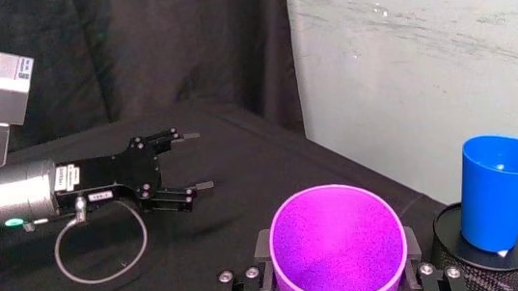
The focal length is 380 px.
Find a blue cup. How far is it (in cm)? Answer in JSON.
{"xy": [494, 199], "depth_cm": 28.4}
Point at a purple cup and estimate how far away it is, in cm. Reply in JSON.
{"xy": [338, 238], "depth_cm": 16.9}
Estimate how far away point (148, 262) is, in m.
0.44
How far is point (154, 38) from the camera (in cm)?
81.8
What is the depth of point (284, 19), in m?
1.00
